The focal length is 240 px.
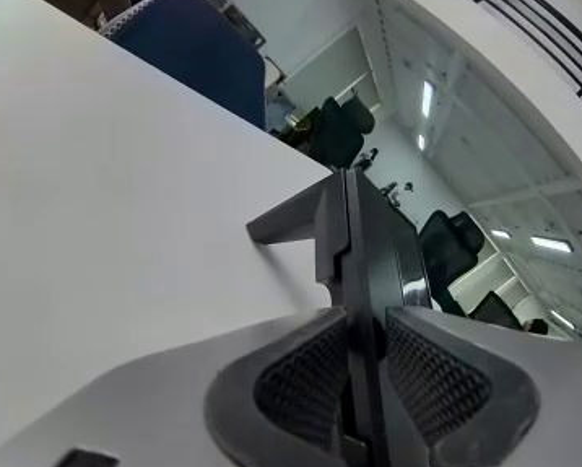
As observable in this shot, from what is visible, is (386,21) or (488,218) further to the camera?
(488,218)

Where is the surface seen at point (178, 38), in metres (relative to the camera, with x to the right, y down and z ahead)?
(-0.209, -0.304, 0.333)

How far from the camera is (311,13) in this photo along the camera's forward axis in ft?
8.72

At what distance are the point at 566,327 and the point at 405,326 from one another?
6.79 meters

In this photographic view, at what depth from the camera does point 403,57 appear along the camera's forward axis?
333.4 centimetres

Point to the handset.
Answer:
[381, 466]

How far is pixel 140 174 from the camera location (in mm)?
163

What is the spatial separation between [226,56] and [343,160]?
1122mm

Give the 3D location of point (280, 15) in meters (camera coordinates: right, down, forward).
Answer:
(-0.326, -2.792, 2.530)

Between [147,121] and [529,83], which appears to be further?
[529,83]

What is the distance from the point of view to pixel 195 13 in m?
0.33

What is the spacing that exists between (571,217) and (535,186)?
0.67 meters

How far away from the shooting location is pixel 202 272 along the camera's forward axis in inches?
6.23

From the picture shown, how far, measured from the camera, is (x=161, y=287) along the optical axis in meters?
0.13

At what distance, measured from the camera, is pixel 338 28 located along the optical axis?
3066 millimetres

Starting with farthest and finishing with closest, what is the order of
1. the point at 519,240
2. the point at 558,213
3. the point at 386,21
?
the point at 519,240 > the point at 386,21 > the point at 558,213

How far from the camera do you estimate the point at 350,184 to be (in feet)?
0.45

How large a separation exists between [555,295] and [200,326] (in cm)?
621.4
